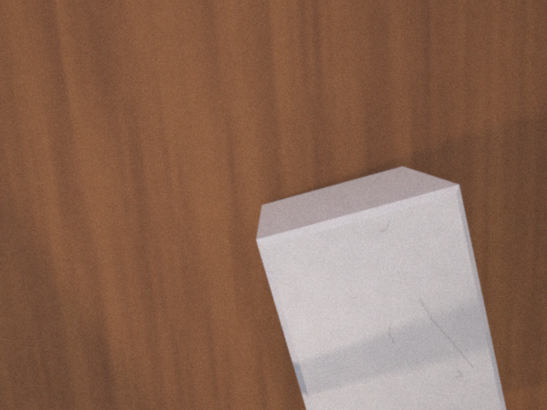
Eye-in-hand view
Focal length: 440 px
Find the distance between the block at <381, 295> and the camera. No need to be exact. ~87 millimetres
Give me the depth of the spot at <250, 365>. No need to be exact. ~134 millimetres
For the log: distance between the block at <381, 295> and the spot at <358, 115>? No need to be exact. ~54 millimetres
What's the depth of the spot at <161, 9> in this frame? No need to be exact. ~116 millimetres
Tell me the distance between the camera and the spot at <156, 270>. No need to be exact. ~129 millimetres
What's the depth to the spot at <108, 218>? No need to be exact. ~126 millimetres
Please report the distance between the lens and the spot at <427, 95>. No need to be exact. ~120 millimetres
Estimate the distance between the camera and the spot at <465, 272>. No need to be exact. ~86 millimetres
